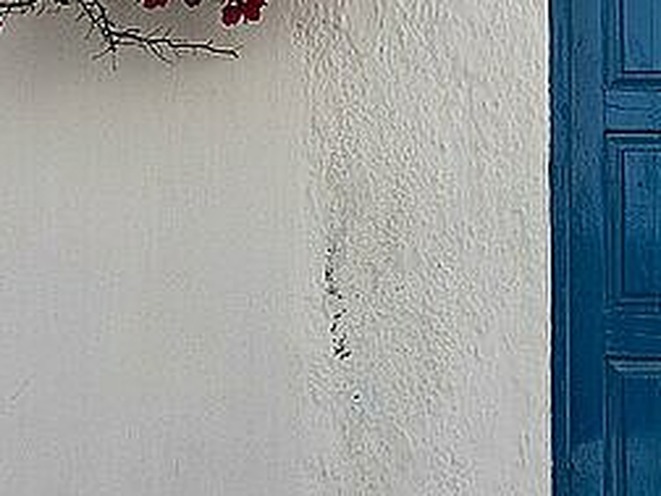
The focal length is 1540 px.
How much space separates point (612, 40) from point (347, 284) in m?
0.93

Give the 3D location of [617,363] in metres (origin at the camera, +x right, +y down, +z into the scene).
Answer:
(0.73, 0.29, 3.87)

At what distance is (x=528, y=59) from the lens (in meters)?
3.79

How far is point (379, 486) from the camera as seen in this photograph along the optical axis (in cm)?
379

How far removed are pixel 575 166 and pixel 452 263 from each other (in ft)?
1.36

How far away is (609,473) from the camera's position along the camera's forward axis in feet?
12.6

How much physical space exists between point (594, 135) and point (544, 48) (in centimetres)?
27

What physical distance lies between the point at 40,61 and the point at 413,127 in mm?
969

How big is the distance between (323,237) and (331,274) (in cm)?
9

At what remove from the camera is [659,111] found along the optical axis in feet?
12.6

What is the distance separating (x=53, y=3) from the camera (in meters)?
3.97

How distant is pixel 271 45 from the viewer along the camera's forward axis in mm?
3898

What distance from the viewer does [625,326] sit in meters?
3.86

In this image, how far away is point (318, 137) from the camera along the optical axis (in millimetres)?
3874

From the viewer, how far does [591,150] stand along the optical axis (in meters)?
3.88

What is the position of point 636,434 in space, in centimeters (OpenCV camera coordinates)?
(77, 47, 385)

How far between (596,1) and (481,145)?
1.66ft

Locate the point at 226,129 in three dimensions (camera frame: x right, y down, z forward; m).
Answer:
(-0.26, -0.30, 3.89)
